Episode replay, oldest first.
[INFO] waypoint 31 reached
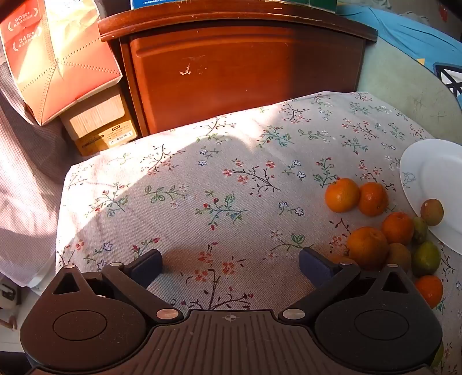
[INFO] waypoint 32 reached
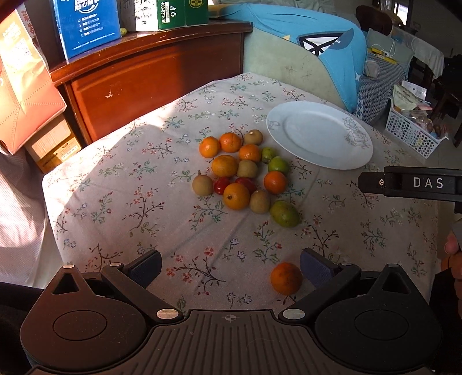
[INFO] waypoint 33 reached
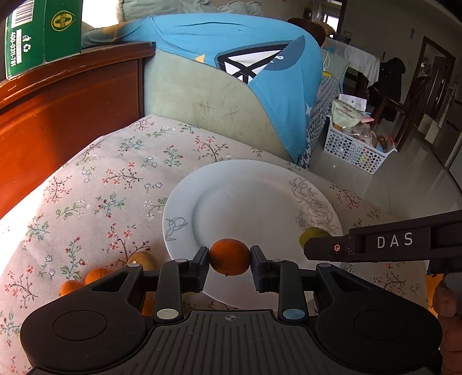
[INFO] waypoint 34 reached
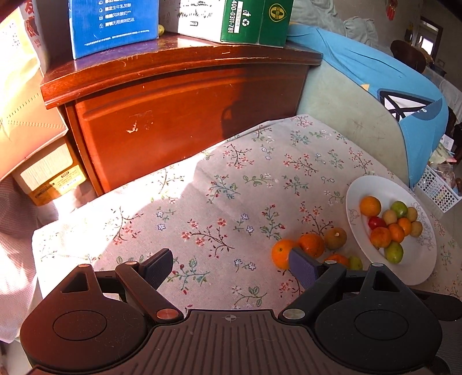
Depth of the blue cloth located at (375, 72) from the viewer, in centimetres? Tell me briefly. I'd estimate 29.1 centimeters.
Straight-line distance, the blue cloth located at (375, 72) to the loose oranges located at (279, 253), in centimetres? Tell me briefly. Best guess: 38.5 centimeters.
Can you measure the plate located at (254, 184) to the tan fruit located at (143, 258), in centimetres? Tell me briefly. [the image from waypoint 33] Best guess: 17.0 centimeters.
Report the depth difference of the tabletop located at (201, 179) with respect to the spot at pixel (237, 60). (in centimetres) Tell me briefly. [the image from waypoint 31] My estimate is -4.2 centimeters.
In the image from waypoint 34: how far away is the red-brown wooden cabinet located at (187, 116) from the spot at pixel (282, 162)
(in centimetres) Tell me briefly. Straight line: 16.9 centimeters.
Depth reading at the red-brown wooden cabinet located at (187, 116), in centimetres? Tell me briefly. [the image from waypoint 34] I'd say 28.6 centimeters.
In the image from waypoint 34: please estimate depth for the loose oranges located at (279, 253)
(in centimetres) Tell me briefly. Close to 21.4 centimeters.
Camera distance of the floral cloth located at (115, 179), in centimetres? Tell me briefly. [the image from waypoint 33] It's 26.7 centimeters away.
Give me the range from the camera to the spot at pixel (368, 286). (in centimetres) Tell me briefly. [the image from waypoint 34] The spot at pixel (368, 286) sits about 6.6 centimeters away.
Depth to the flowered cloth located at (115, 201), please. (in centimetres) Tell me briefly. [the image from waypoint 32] About 26.3 centimeters.
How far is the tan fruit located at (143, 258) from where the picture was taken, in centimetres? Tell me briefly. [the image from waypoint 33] About 17.1 centimeters from the camera.
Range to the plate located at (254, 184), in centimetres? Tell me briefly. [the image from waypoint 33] Maybe 28.4 centimeters.
